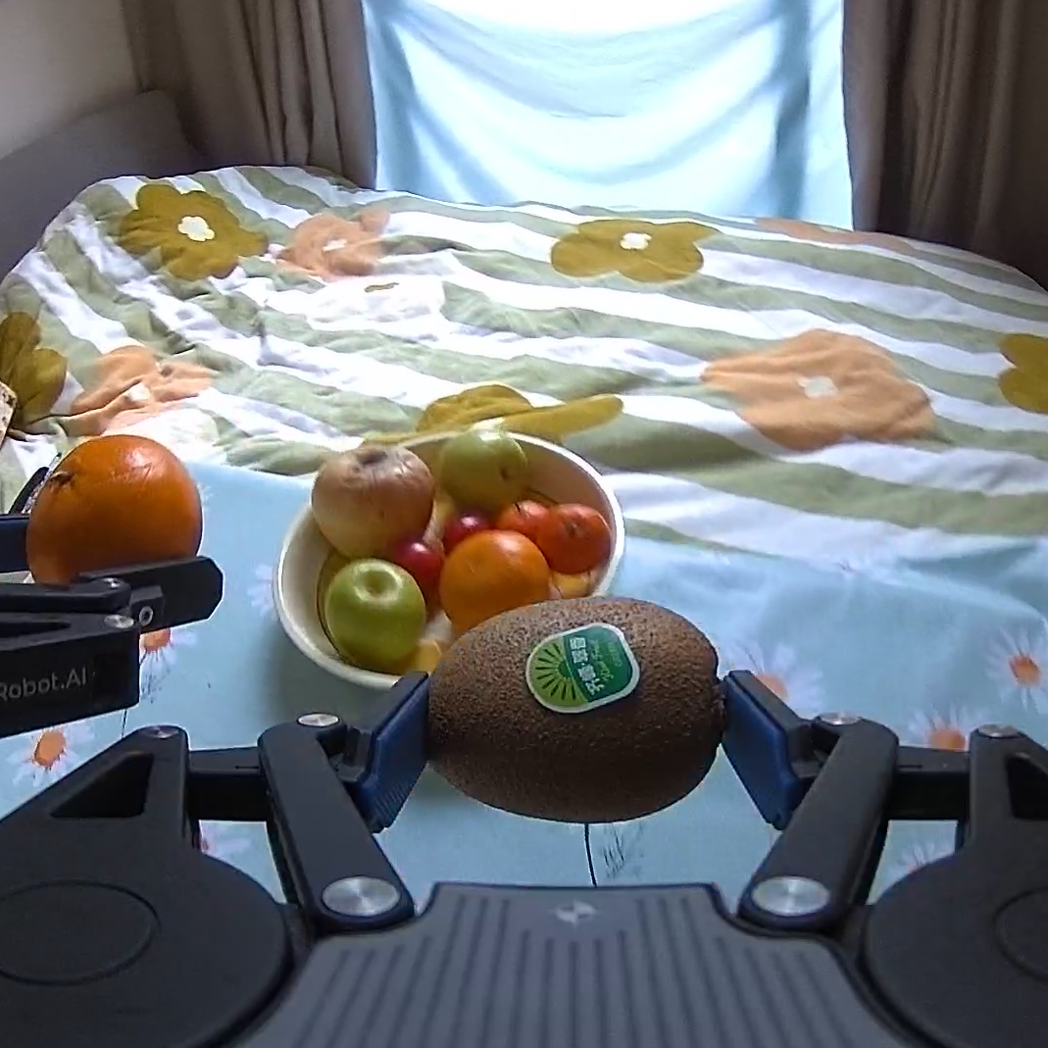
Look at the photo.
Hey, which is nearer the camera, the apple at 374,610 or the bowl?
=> The apple
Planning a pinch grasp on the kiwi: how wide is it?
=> 5.2 cm
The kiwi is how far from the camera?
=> 11.9 cm
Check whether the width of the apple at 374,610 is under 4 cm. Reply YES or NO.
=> NO
